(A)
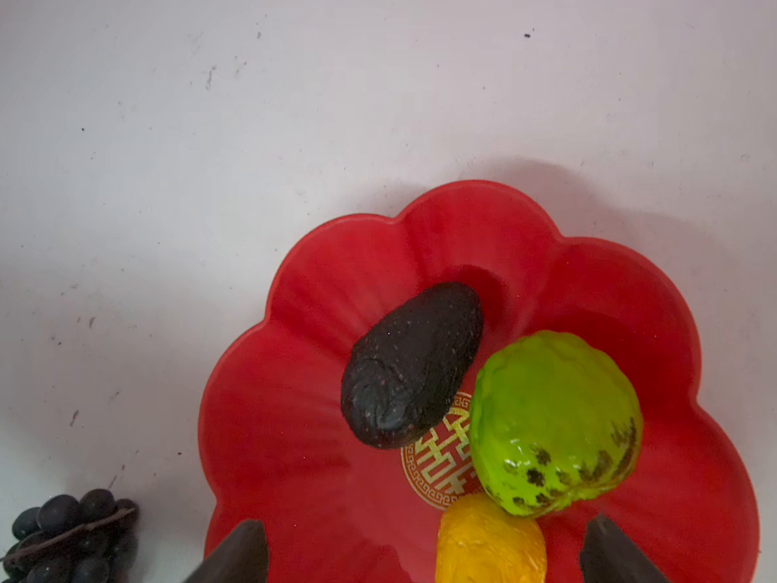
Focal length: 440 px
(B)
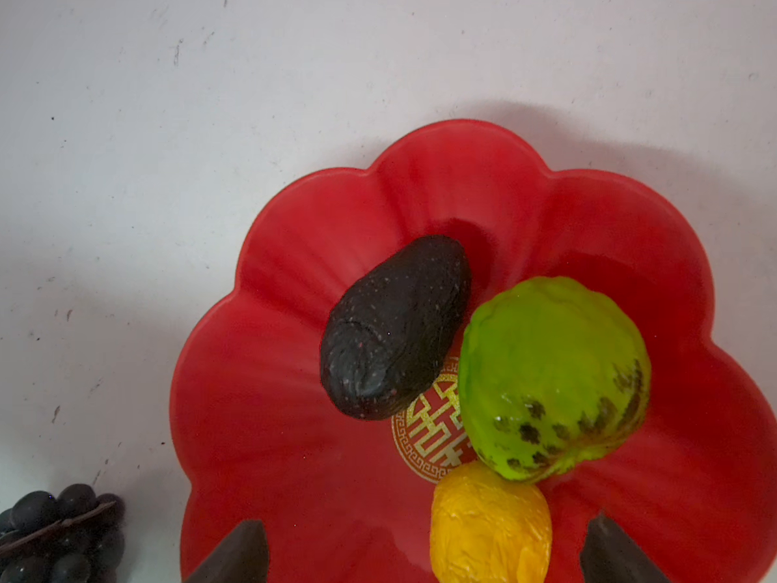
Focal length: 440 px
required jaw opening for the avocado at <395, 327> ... 5.5 cm
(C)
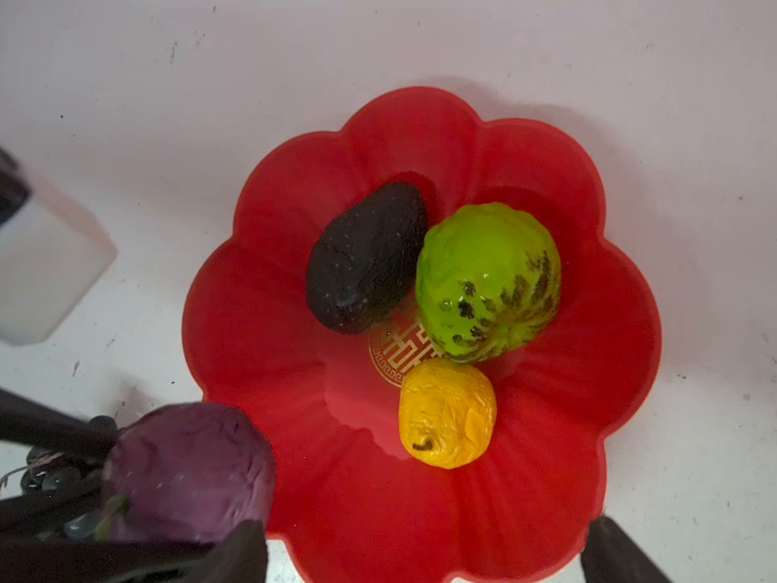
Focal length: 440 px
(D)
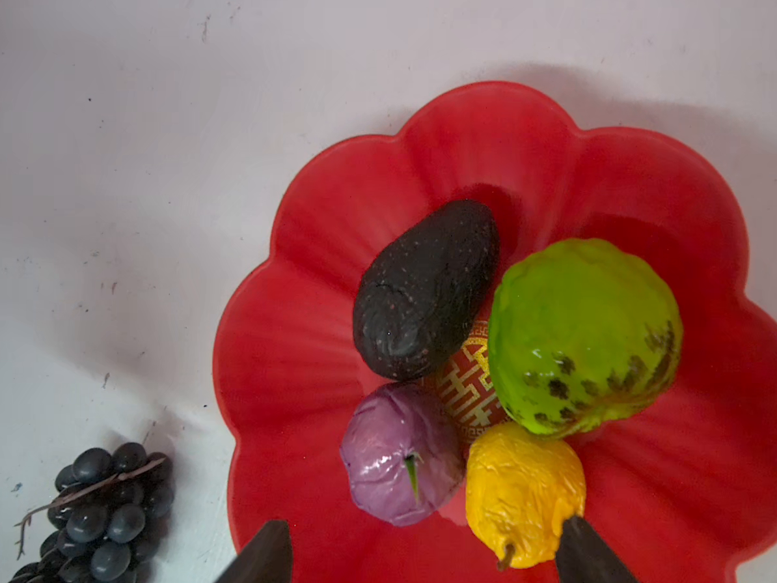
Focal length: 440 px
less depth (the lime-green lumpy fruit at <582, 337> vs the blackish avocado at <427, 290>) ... the lime-green lumpy fruit
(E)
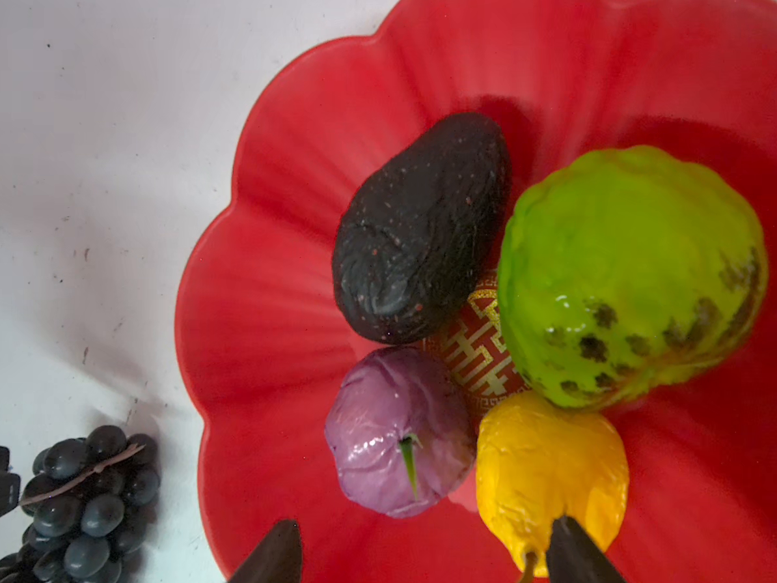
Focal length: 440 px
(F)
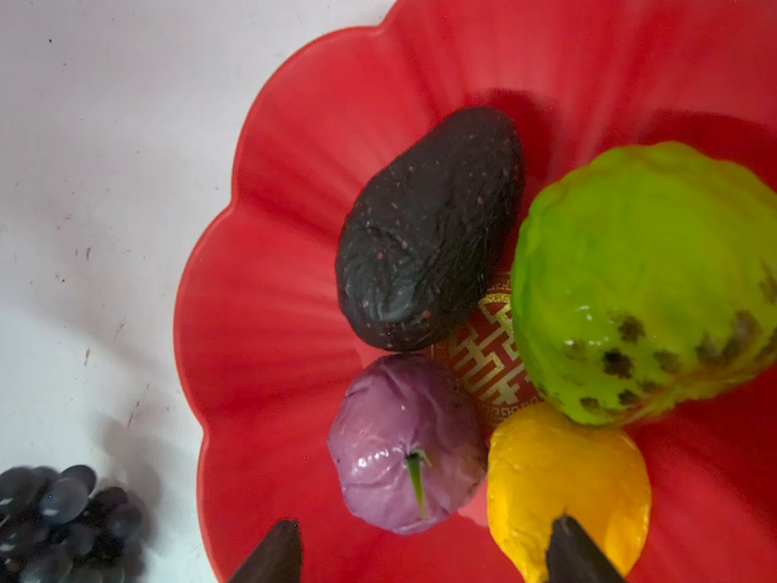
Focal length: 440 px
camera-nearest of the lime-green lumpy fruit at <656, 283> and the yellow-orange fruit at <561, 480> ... the lime-green lumpy fruit
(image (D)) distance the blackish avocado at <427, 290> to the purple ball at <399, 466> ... 7.1 cm
